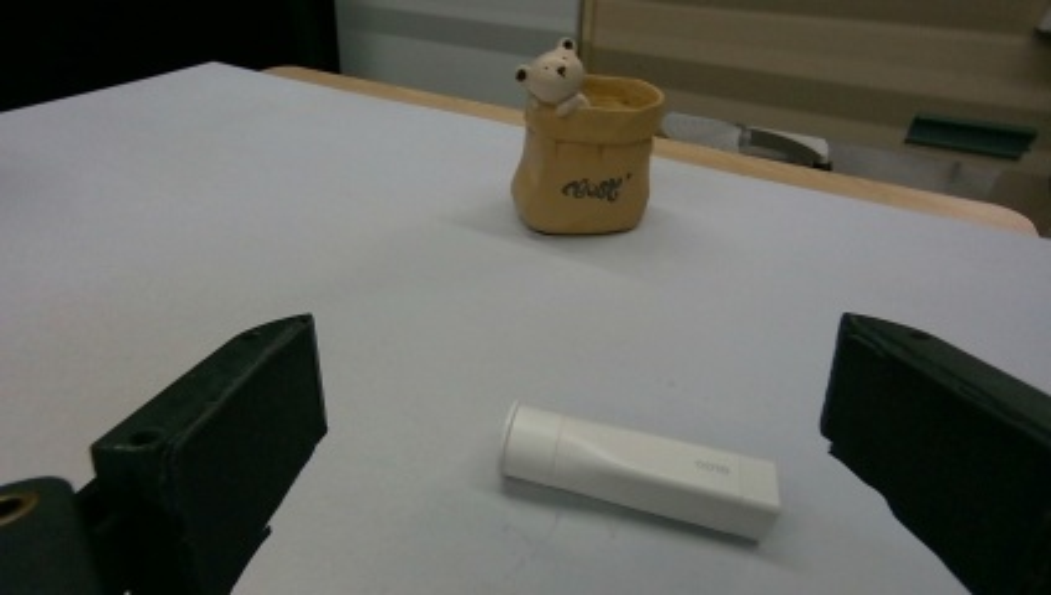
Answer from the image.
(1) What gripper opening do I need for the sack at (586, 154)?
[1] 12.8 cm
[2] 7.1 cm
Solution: 2
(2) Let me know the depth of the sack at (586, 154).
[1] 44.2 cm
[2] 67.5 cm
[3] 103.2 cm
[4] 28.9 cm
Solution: 4
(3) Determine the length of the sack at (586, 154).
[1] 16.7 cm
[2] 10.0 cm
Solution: 2
